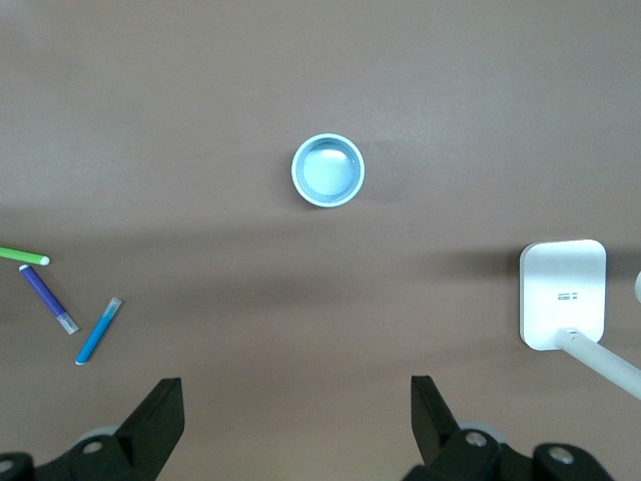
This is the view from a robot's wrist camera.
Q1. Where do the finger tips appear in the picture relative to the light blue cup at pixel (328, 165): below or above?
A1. Below

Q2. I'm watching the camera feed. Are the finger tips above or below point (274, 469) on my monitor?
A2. Above

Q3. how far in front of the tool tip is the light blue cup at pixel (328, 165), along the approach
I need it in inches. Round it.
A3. 17 in

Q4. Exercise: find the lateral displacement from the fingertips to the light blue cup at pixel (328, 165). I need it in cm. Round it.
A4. Right: 2 cm

